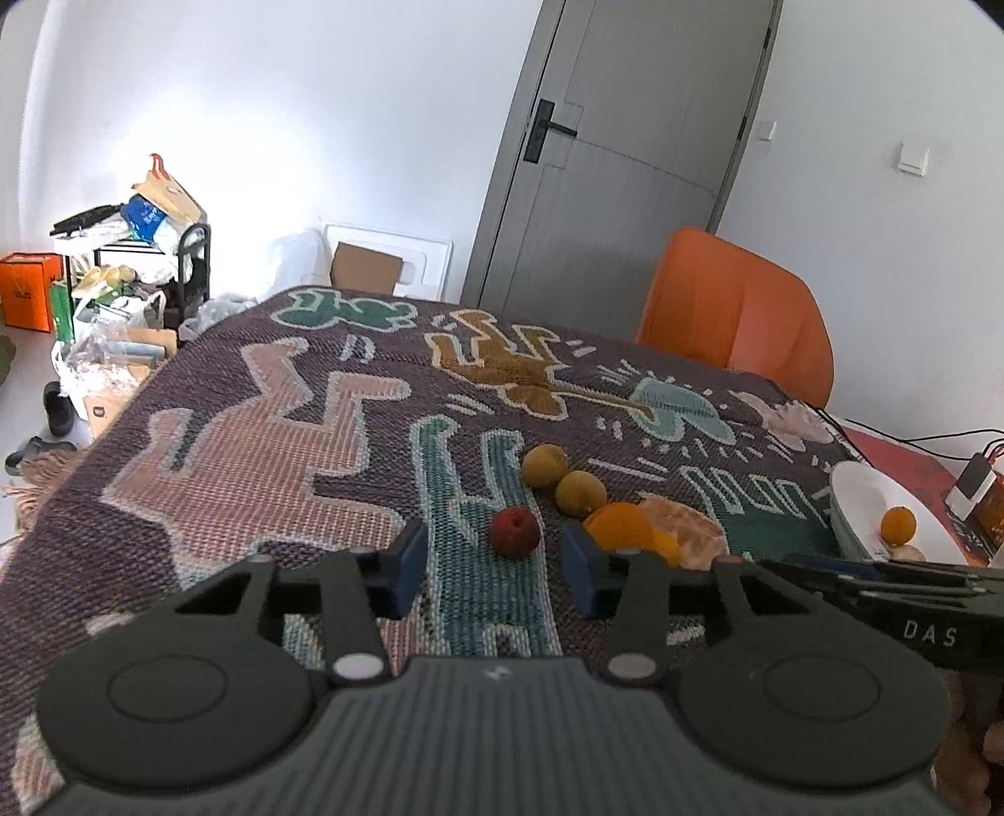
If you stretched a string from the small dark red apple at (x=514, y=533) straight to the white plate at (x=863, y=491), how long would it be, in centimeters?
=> 35.6 centimeters
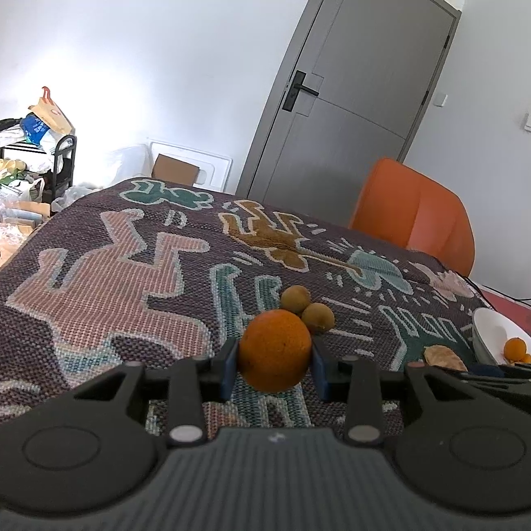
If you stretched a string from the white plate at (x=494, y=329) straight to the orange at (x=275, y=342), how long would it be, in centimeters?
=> 40.5 centimeters
